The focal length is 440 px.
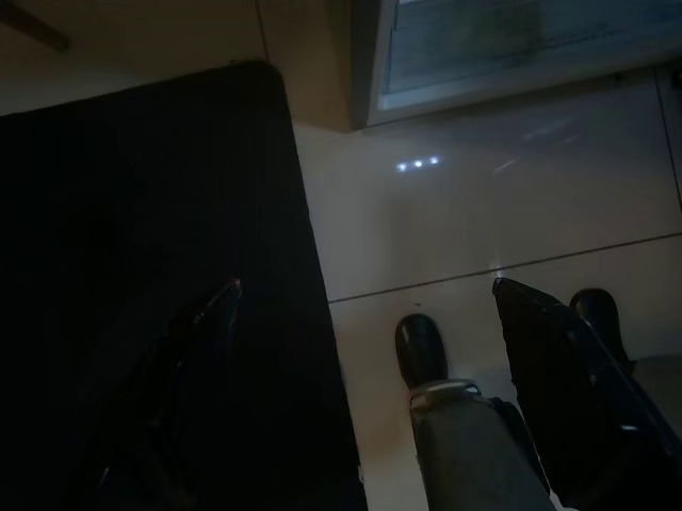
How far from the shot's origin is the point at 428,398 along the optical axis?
354mm

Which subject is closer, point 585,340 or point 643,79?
point 585,340

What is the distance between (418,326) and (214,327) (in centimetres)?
53.4

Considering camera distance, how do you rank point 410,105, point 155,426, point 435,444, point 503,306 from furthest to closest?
point 410,105, point 435,444, point 503,306, point 155,426

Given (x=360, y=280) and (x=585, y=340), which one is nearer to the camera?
(x=585, y=340)

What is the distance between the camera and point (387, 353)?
62.1 centimetres

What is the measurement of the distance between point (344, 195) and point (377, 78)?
21.5cm

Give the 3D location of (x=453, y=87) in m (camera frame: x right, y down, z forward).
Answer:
(0.136, -0.209, 0.545)

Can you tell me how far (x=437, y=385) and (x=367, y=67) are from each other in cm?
30.0

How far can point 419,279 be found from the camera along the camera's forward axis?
0.62 metres

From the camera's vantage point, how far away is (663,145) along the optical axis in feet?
2.06

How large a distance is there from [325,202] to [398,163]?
0.391ft

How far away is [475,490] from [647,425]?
18.3 centimetres

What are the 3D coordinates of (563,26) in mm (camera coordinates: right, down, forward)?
(235, -246, 465)

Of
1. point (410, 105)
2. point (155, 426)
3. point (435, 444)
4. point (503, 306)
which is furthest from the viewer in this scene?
point (410, 105)

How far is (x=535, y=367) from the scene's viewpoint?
0.09 metres

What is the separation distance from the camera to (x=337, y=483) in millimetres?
613

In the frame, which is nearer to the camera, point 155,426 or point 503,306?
point 155,426

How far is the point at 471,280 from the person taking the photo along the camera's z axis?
621 millimetres

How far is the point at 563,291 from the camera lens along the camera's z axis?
2.011 feet

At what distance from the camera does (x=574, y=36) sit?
1.614 feet

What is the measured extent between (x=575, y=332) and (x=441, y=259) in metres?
0.55

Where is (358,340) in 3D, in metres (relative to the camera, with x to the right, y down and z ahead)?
(0.020, 0.124, 0.623)
